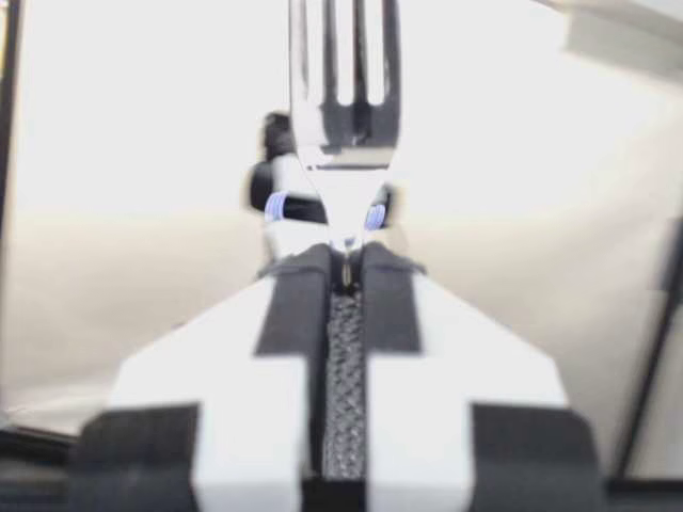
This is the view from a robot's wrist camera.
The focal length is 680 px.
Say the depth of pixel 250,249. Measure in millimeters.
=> 782 millimeters
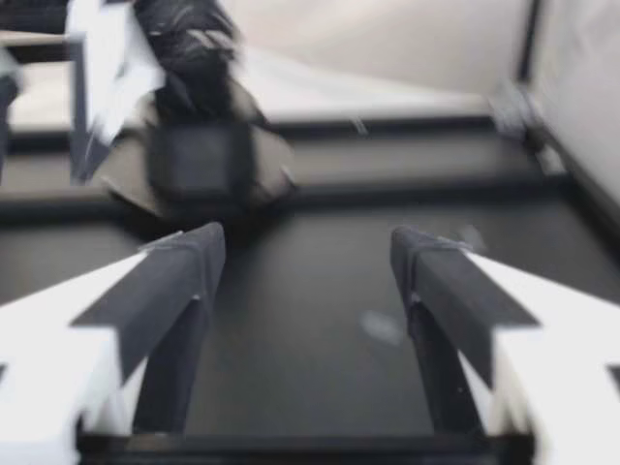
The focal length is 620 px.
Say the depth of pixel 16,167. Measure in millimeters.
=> 761 millimeters
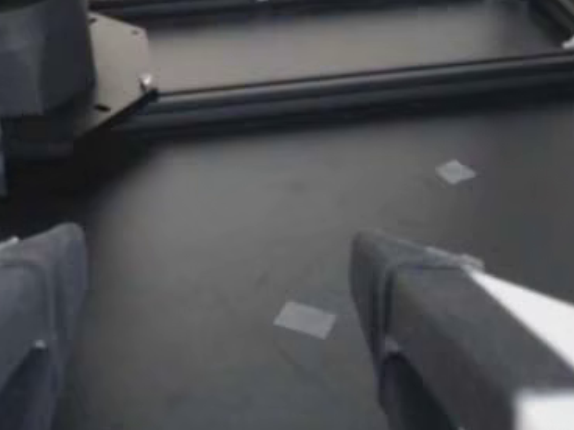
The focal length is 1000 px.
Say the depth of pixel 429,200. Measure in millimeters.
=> 590 millimeters
